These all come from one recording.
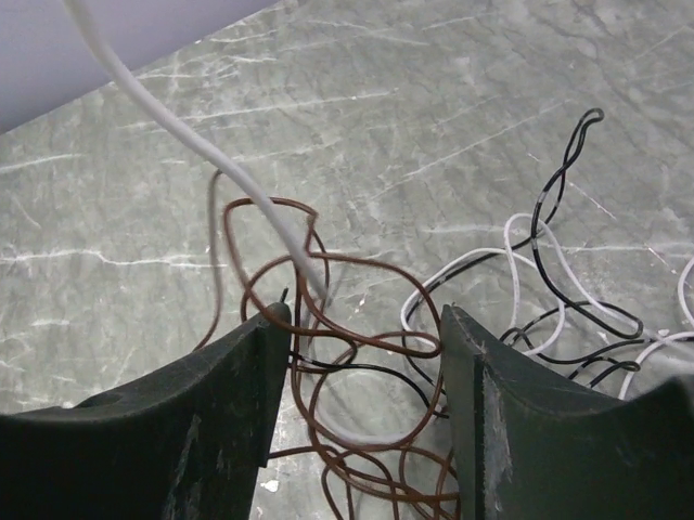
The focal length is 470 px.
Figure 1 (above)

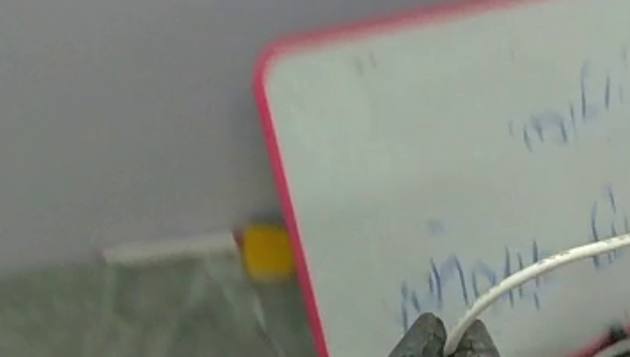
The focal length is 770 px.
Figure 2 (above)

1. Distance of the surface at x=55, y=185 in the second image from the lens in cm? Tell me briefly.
The camera is 59 cm from the surface at x=55, y=185 in the second image.
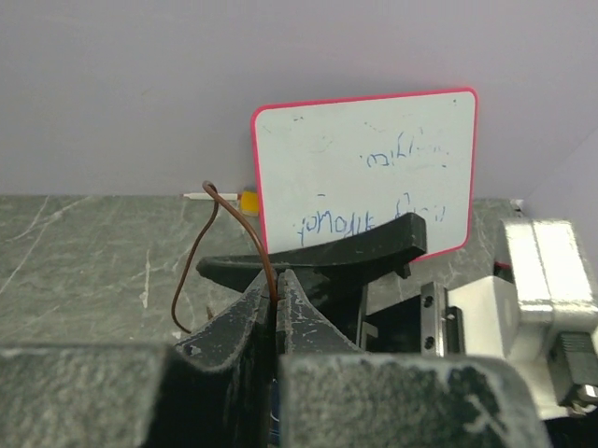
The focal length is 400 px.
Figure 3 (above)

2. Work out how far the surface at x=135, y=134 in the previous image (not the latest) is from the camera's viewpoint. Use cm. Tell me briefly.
It's 58 cm away.
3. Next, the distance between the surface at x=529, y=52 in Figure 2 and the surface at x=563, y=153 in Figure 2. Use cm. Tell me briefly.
Straight line: 8 cm.
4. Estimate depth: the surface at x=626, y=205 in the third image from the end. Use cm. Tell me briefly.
Close to 19 cm.
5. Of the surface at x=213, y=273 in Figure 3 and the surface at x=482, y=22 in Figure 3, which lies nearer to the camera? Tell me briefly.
Pretty sure it's the surface at x=213, y=273 in Figure 3.
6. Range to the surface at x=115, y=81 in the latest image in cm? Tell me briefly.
About 56 cm from the camera.
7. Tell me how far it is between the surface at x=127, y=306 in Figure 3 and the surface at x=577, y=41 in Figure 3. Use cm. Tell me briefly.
I get 83 cm.
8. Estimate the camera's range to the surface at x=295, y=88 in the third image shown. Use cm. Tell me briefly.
Around 62 cm.
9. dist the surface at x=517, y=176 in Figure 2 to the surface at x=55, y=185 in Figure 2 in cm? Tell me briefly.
roughly 33 cm
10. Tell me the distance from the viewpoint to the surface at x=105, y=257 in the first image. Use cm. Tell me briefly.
It's roughly 28 cm from the lens.
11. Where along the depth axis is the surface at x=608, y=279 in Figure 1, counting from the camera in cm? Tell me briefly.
It's roughly 18 cm from the lens.
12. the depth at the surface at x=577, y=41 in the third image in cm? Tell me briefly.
It's roughly 65 cm from the lens.
